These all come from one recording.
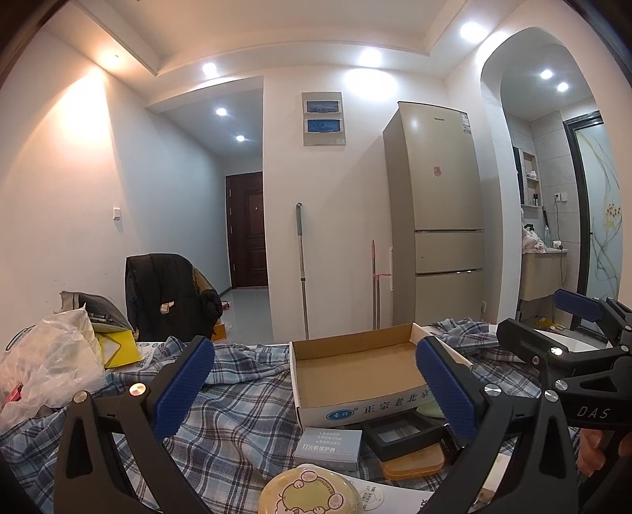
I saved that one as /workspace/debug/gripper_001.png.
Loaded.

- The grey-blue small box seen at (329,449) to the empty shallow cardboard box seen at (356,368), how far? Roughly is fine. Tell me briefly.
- Around 0.2 meters, point to point.
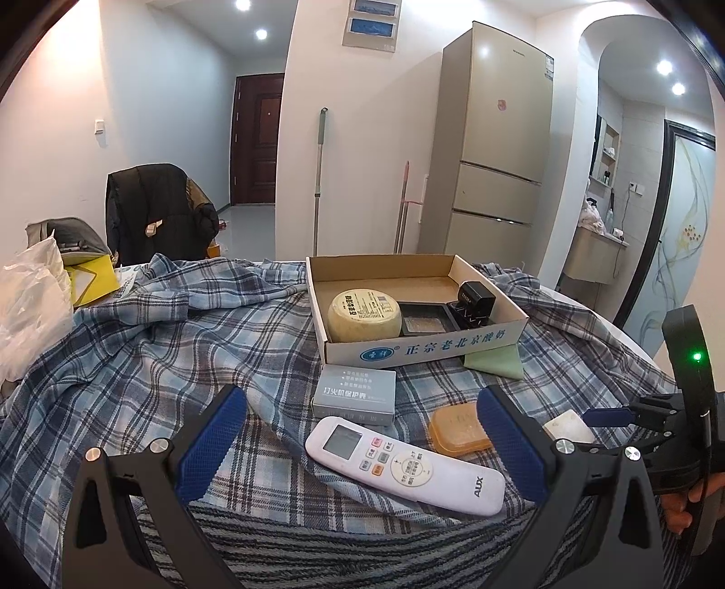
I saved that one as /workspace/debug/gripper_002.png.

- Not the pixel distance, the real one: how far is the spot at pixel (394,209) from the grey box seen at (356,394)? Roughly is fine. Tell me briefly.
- Estimated: 1.6 meters.
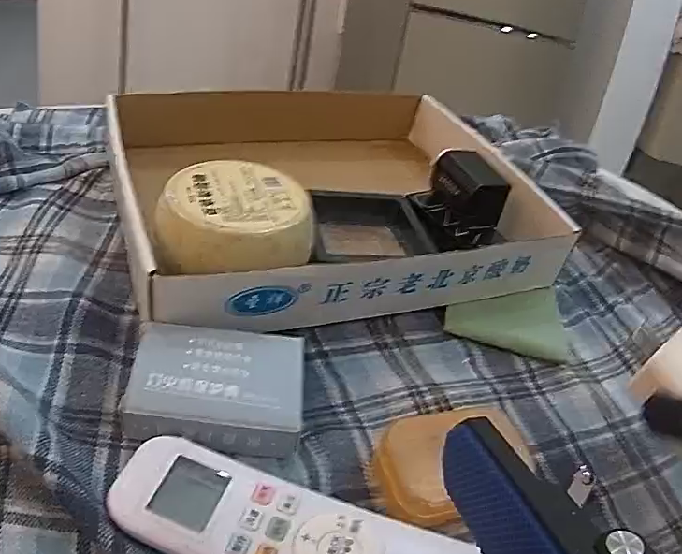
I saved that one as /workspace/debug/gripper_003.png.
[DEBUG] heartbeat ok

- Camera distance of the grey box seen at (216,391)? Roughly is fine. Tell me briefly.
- That's 0.2 meters.
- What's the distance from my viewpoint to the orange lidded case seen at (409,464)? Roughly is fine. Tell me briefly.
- About 0.2 meters.
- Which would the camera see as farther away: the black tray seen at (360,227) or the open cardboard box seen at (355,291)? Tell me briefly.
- That's the black tray.
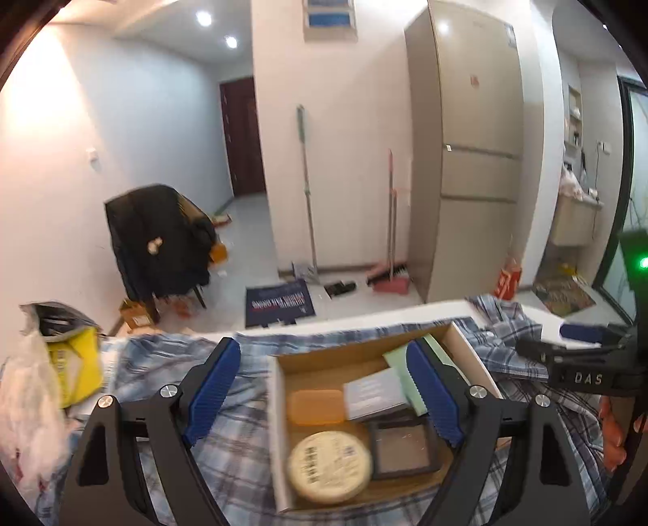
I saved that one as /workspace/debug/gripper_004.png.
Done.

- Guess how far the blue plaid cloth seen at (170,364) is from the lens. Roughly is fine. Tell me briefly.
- It's roughly 0.3 meters from the lens.
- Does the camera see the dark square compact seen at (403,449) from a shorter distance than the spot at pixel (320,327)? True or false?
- True
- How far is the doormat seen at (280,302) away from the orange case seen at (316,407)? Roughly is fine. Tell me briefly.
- Just about 1.4 meters.
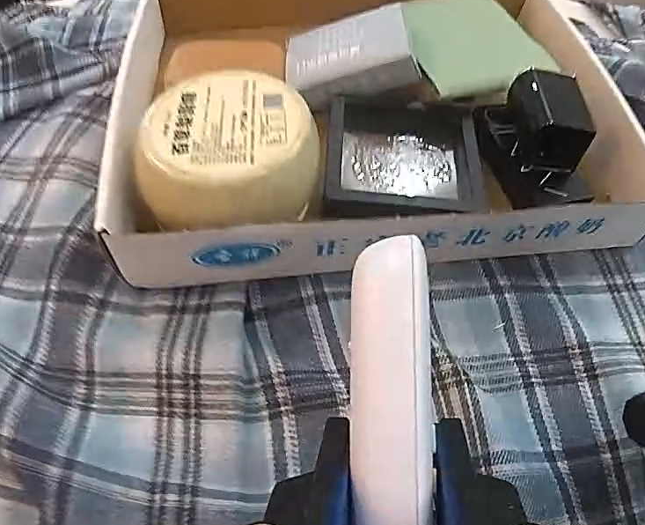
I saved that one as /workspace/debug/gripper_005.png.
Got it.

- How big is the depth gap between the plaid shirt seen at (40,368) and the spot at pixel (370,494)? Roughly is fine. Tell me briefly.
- About 0.1 meters.
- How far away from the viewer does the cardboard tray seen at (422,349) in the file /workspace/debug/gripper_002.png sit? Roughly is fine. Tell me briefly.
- The cardboard tray seen at (422,349) in the file /workspace/debug/gripper_002.png sits about 0.3 meters away.
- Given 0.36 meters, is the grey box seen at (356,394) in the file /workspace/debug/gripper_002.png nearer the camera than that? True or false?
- True
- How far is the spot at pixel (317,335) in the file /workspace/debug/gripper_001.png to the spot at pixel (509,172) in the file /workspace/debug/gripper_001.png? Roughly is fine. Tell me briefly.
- Just about 2.0 meters.
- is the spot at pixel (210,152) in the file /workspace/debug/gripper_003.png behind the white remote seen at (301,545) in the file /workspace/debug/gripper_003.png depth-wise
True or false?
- True
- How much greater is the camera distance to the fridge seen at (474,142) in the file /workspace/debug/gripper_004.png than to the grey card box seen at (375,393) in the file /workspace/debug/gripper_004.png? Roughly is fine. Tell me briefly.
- Estimated 0.7 meters.
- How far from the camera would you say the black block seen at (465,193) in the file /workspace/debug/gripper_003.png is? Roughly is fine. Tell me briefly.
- About 0.3 meters.
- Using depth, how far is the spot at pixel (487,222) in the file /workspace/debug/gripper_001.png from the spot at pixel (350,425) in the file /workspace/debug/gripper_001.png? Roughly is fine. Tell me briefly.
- About 1.9 meters apart.
